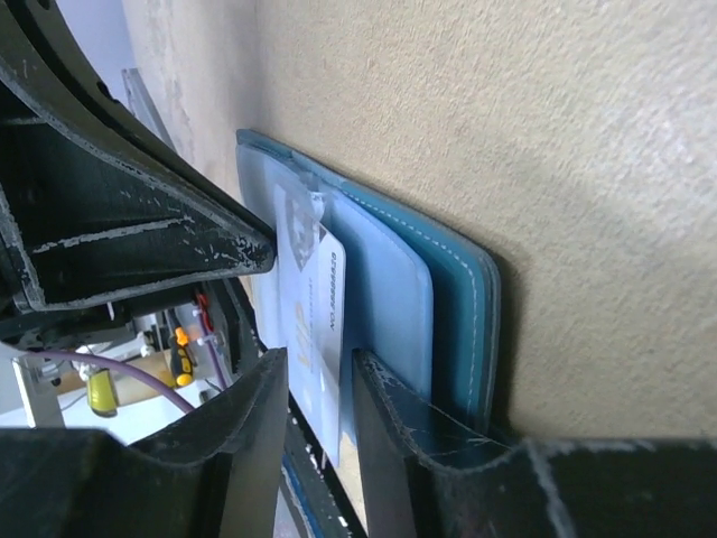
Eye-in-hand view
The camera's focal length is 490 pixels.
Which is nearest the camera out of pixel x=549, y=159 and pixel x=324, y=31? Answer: Pixel x=549, y=159.
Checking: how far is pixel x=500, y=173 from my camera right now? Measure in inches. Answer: 3.4 in.
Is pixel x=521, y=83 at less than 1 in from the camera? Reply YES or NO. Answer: NO.
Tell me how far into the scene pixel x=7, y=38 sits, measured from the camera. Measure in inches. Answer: 4.9 in.
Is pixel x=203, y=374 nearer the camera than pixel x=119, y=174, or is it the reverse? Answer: Pixel x=119, y=174.
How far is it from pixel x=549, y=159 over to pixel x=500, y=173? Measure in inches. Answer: 0.4 in.
